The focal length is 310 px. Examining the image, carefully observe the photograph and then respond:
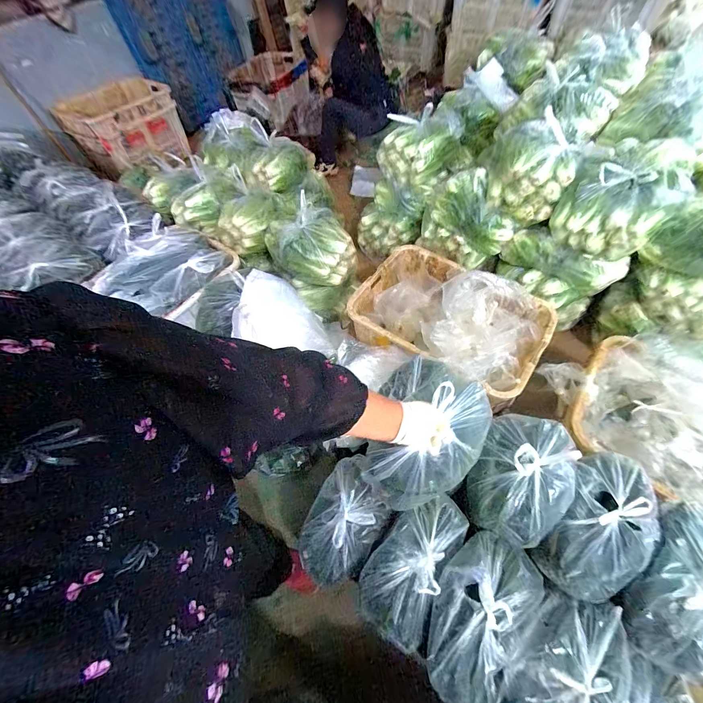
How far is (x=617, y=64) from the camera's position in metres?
1.414

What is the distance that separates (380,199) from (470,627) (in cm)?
183.7

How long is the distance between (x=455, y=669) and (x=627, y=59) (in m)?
2.407

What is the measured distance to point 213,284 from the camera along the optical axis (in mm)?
1189

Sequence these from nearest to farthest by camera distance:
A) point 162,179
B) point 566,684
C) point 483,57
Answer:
point 566,684, point 162,179, point 483,57

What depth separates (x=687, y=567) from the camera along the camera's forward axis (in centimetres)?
63.0

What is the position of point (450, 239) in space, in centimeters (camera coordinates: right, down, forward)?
(47.6, -53.6, 146.8)

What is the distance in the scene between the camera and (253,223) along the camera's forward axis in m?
1.279

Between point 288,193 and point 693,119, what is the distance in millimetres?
1612

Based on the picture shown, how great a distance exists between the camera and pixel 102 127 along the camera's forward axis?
1.776 metres

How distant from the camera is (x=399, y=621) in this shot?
683 mm

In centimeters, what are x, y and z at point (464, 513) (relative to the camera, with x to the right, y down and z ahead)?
(29.9, 42.8, 80.5)

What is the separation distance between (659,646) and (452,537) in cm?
42.5

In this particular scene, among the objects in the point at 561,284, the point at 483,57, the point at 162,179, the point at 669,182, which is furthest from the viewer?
the point at 483,57

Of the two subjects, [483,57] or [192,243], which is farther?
[483,57]

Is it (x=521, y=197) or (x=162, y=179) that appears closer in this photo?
(x=521, y=197)

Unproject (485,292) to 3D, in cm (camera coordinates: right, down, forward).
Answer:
(48.3, -21.4, 110.0)

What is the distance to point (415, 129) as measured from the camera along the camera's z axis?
1.500 m

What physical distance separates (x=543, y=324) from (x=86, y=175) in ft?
6.997

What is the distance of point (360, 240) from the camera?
178.7 cm

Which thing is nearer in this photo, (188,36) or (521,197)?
(521,197)

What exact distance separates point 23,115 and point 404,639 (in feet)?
9.697

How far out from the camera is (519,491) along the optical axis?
724 mm
